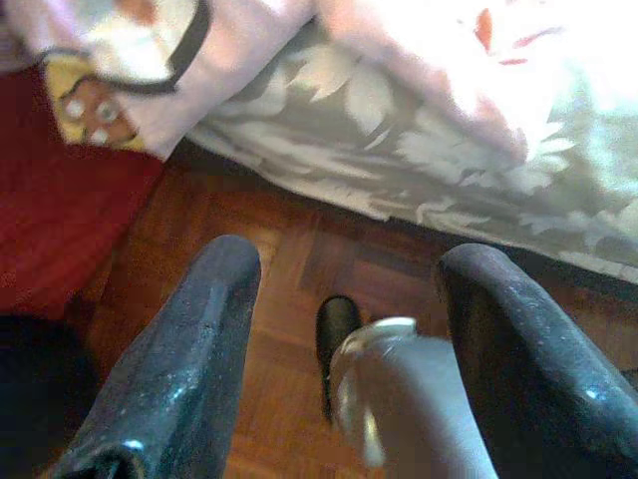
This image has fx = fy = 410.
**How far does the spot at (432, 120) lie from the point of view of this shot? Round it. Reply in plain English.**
Roughly 24 centimeters.

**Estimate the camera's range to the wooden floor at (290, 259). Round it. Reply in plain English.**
Roughly 65 centimeters from the viewpoint.

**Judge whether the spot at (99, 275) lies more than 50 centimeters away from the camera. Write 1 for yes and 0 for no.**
1

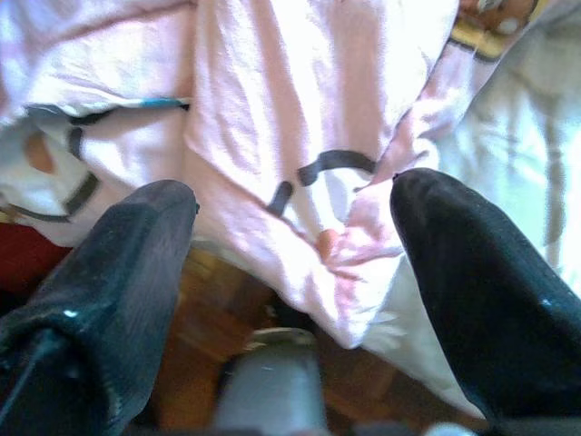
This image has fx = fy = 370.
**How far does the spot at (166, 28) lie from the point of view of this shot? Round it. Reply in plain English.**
Roughly 21 centimeters.

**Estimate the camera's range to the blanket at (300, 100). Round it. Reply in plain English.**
Roughly 20 centimeters from the viewpoint.

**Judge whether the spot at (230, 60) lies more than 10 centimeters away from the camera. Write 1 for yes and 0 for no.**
1

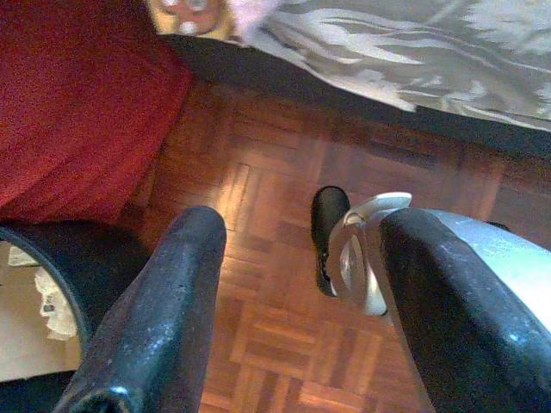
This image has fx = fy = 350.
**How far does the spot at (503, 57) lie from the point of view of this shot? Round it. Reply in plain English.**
Roughly 29 centimeters.

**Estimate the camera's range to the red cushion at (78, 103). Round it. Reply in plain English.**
Roughly 42 centimeters from the viewpoint.

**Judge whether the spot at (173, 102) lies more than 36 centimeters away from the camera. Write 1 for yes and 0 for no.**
1

